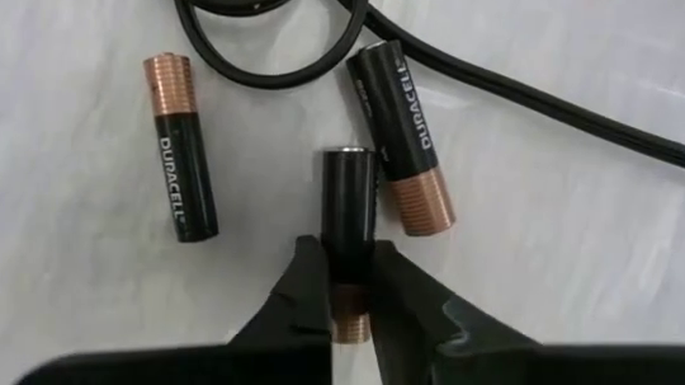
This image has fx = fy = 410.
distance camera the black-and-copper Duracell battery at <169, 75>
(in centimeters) 9
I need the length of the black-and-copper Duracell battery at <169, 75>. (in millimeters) 44
